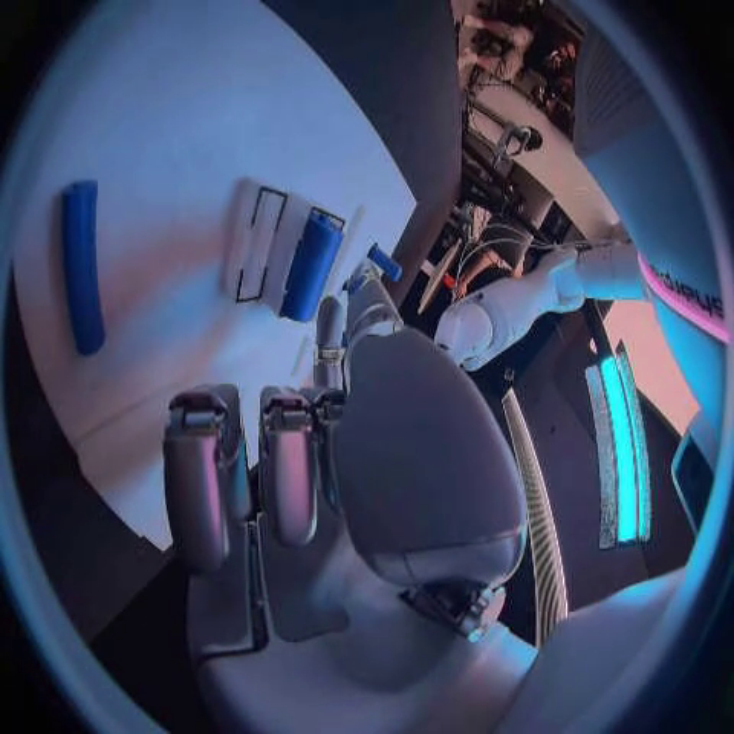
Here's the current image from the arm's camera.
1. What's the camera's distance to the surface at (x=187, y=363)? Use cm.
roughly 10.6 cm
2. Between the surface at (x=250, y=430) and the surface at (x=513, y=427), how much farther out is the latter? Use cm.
roughly 199.7 cm
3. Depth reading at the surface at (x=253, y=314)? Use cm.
roughly 14.2 cm
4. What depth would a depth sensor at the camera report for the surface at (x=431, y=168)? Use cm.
roughly 25.6 cm
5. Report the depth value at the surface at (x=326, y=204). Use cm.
roughly 14.1 cm
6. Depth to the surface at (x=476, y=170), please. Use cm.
roughly 44.7 cm
